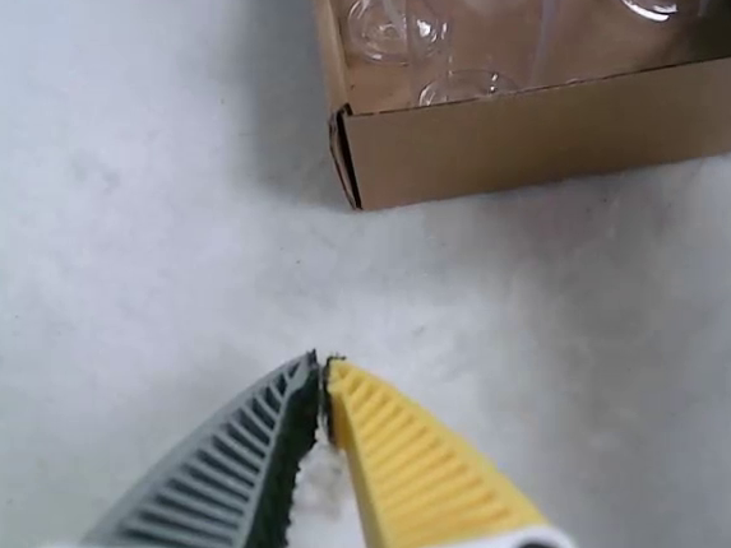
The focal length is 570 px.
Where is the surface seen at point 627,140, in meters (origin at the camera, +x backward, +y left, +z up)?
(-0.176, -0.079, 0.040)

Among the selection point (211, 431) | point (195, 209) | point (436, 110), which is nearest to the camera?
point (211, 431)

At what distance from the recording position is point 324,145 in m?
0.21

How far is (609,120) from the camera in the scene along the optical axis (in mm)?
165

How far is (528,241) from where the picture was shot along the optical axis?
0.19 metres

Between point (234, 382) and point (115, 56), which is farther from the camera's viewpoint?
point (115, 56)

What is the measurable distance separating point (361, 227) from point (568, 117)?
0.07 metres

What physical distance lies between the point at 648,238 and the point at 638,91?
0.05m

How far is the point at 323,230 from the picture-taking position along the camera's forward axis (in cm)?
20.0

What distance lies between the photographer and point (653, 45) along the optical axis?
226mm

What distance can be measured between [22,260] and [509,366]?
17.4 cm

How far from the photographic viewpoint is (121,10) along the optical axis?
0.26m

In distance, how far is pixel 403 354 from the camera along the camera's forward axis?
0.18 meters

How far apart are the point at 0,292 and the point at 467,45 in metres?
0.20

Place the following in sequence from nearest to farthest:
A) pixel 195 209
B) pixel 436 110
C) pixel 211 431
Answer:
pixel 211 431 < pixel 436 110 < pixel 195 209

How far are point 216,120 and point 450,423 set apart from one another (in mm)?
144

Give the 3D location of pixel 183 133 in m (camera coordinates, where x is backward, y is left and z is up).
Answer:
(-0.224, 0.071, 0.055)

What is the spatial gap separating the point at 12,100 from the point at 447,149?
19.2cm

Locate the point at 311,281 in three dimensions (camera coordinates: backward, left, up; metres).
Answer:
(-0.193, 0.018, -0.002)

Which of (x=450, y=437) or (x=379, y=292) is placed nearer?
(x=450, y=437)

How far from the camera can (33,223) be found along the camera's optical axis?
21.4cm

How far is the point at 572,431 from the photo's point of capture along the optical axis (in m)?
0.17

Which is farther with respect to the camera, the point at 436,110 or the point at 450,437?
the point at 436,110
